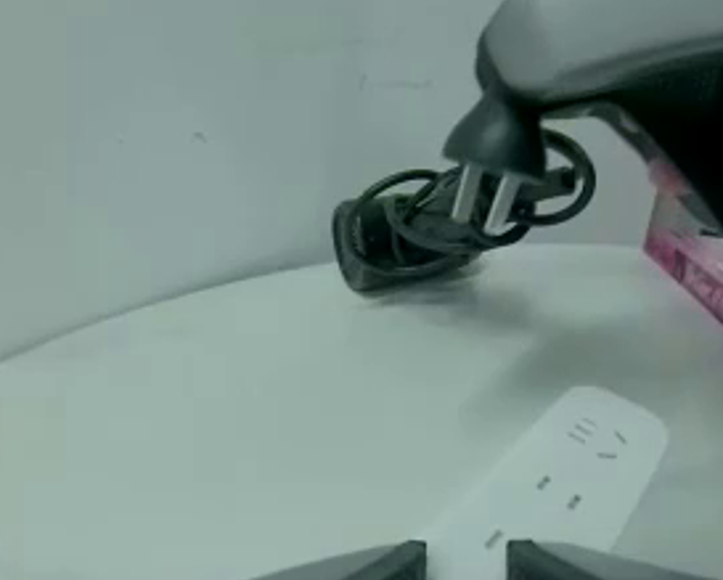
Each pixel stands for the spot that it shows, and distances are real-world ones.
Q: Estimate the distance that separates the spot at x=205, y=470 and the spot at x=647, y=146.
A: about 22.9 centimeters
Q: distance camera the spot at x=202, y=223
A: about 35.5 centimeters
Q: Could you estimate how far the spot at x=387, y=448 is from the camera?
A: about 18.6 centimeters
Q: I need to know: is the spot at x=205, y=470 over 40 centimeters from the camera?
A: no
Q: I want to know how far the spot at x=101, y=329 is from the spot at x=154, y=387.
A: about 11.5 centimeters
